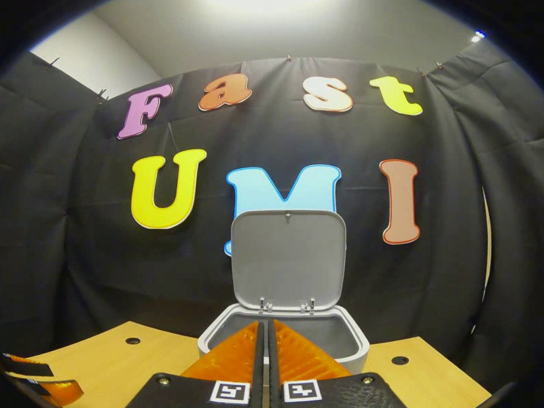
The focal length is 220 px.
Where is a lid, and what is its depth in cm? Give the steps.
Position in the image: (288, 242)
Endpoints: (232, 260), (344, 260)
Apparent size = 344 - 232 = 112 px
Real size ~ 19.1 cm
Depth = focal length * real size / apparent size = 220 * 19.1 / 112 = 37.5 cm
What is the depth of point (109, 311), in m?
0.656
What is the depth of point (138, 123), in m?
0.678
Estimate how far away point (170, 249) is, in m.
0.645
